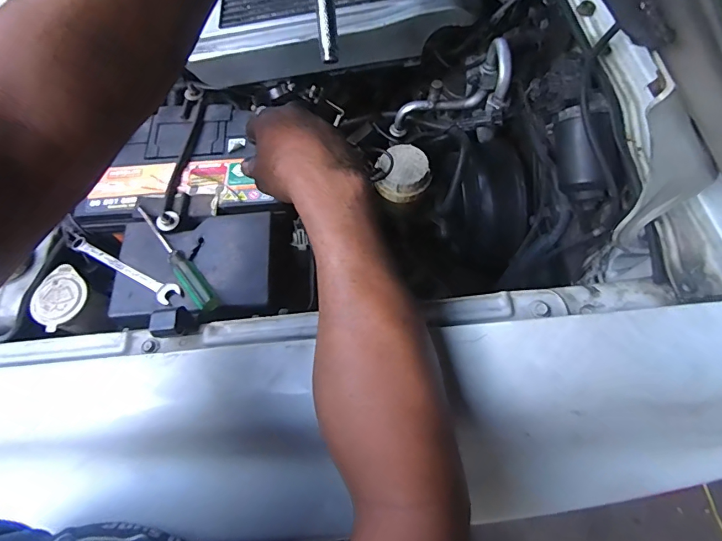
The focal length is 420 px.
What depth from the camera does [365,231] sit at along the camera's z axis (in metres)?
0.30

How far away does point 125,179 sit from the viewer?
0.52 m

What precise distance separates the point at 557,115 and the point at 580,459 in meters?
0.34

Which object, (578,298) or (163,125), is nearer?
(578,298)

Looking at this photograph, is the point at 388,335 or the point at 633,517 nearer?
the point at 388,335

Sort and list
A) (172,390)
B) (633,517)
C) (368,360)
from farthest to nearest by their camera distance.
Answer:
(633,517) → (172,390) → (368,360)

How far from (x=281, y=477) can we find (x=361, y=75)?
658 mm

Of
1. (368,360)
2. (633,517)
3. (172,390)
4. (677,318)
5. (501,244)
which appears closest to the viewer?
(368,360)

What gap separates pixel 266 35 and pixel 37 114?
1.196 feet

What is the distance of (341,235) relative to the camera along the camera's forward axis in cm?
29.7

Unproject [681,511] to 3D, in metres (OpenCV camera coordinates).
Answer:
(0.903, 0.680, 1.187)

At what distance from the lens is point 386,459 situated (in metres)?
0.27

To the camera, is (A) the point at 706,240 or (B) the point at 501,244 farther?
(B) the point at 501,244

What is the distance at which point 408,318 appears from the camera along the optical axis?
0.30 m

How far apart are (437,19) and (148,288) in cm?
45.3

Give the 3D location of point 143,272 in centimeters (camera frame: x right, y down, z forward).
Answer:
(-23.7, 0.3, 45.9)

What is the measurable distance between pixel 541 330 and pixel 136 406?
349 millimetres

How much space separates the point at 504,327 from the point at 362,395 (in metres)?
0.13

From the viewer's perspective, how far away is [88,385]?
0.38 m

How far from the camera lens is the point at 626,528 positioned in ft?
3.86

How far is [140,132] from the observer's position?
0.55m

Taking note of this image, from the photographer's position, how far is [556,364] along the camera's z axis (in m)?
0.32

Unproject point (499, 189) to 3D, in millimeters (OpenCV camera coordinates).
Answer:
(199, -117, 606)
